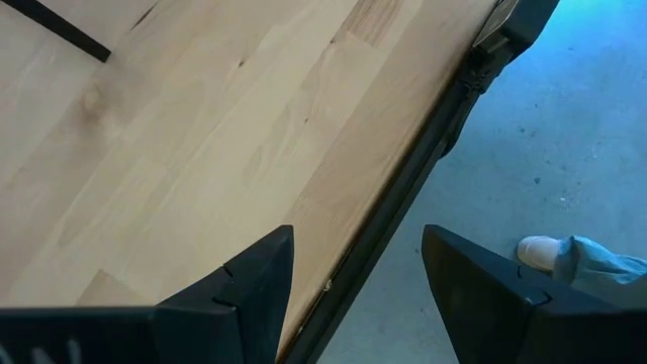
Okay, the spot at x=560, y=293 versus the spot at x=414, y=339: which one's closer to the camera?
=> the spot at x=560, y=293
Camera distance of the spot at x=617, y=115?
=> about 115.3 centimeters
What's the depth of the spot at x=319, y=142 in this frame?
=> about 25.8 centimeters
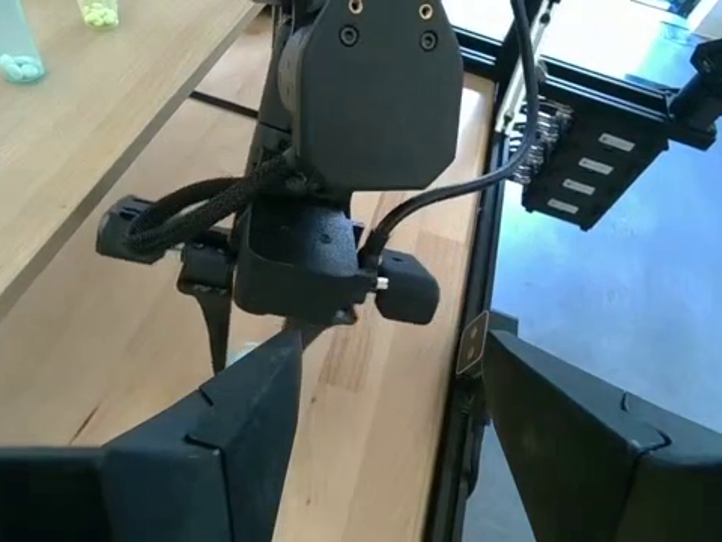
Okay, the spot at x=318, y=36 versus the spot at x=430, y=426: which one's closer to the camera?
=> the spot at x=318, y=36
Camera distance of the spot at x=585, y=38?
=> about 72.7 centimeters
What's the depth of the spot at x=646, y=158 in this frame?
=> about 65.8 centimeters
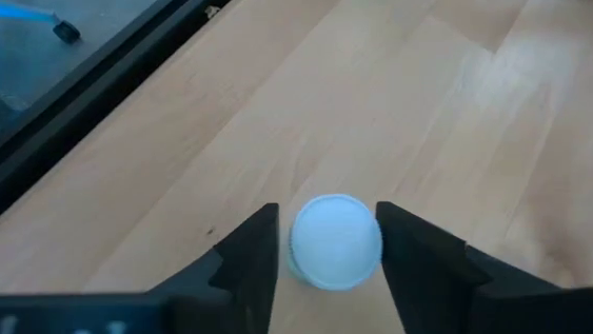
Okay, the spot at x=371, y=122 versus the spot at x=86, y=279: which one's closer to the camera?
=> the spot at x=86, y=279
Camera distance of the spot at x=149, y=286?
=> about 14.4 centimeters
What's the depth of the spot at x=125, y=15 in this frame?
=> about 110.9 centimeters
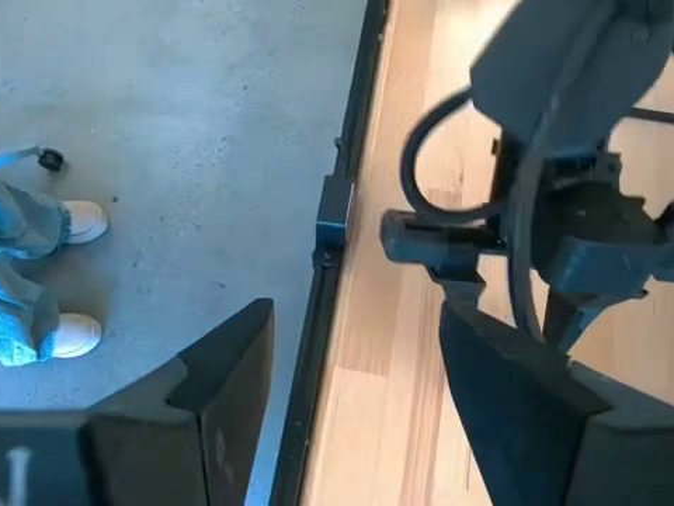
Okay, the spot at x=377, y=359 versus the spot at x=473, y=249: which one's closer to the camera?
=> the spot at x=473, y=249
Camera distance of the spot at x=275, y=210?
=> about 127.9 centimeters
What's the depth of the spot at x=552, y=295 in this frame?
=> about 31.8 centimeters
